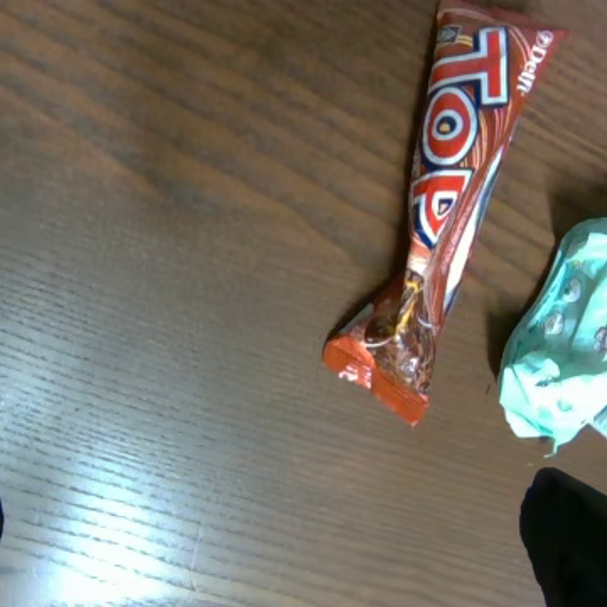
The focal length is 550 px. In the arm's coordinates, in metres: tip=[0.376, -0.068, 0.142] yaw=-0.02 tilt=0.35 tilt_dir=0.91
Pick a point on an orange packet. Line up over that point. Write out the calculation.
Orange packet: at (494, 48)
Spot straight below the gripper: (183, 320)
Gap right in the picture ~ 0.120 m
Gap up in the picture ~ 0.113 m
Picture right, in the arm's axes = (cos(yaw), sin(yaw)) = (cos(-0.02), sin(-0.02)) = (1.000, -0.020)
Picture up, in the arm's axes = (-sin(yaw), cos(yaw)) = (0.020, 1.000)
Move = gap right * picture right + gap up * picture up = 0.120 * (1.000, -0.020) + 0.113 * (0.020, 1.000) = (0.122, 0.111) m
Goal = tip + move = (0.376, -0.068) + (0.122, 0.111) = (0.498, 0.043) m
Distance to move = sqrt(0.122**2 + 0.111**2) = 0.165 m
Lined up before the move (within 0.02 m)? 0.165 >= 0.02, so no
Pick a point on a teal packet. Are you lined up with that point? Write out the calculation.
Teal packet: at (569, 353)
Spot straight below the gripper: (183, 320)
Gap right in the picture ~ 0.166 m
Gap up in the picture ~ -0.012 m
Picture right, in the arm's axes = (cos(yaw), sin(yaw)) = (cos(-0.02), sin(-0.02)) = (1.000, -0.020)
Picture up, in the arm's axes = (-sin(yaw), cos(yaw)) = (0.020, 1.000)
Move = gap right * picture right + gap up * picture up = 0.166 * (1.000, -0.020) + (-0.012) * (0.020, 1.000) = (0.166, -0.015) m
Goal = tip + move = (0.376, -0.068) + (0.166, -0.015) = (0.542, -0.083) m
Distance to move = sqrt(0.166**2 + (-0.015)**2) = 0.167 m
Lined up (within 0.02 m)? 0.167 >= 0.02, so no
